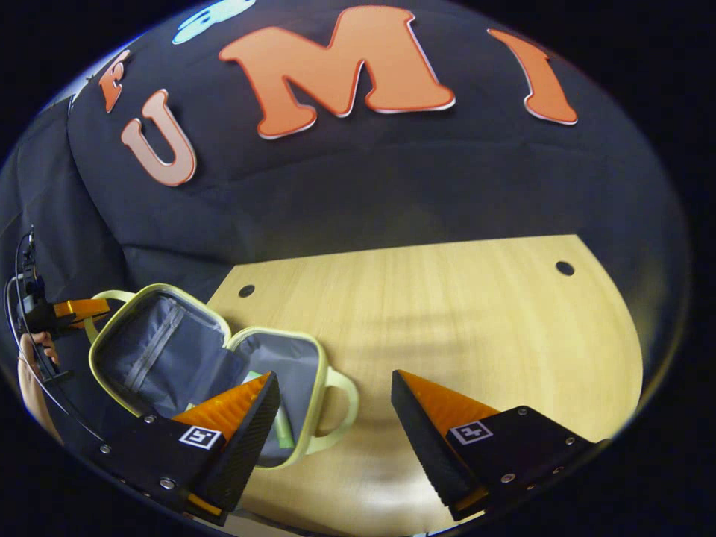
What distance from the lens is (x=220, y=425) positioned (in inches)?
2.84

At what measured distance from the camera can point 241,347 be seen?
0.408 metres

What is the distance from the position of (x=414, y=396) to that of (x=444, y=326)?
344 mm

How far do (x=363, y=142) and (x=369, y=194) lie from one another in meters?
0.132

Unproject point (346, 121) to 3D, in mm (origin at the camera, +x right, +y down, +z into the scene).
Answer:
(-11, -298, 354)

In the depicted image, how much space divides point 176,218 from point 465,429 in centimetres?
77.9

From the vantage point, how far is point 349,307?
0.513 m

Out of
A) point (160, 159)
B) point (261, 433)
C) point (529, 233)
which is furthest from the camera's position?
point (529, 233)

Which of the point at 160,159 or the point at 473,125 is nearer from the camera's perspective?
the point at 473,125

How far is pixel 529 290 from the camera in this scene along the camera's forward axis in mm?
425

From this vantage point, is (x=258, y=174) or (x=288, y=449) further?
(x=258, y=174)

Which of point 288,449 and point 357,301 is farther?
point 357,301

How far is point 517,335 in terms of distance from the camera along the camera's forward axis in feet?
1.181

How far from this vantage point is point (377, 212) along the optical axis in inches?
20.99

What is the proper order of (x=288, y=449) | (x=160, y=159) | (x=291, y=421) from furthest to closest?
(x=160, y=159)
(x=291, y=421)
(x=288, y=449)

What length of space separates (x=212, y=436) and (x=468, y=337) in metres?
0.428

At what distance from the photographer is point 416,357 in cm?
38.7

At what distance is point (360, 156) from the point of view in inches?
16.40

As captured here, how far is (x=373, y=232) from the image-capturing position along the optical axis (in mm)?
586

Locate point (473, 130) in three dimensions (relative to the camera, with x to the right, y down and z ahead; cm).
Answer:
(22.7, -29.2, 33.9)

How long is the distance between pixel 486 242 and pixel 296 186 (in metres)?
0.500

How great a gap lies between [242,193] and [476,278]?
1.901 feet

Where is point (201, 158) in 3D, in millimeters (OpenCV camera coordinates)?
(-338, -288, 398)
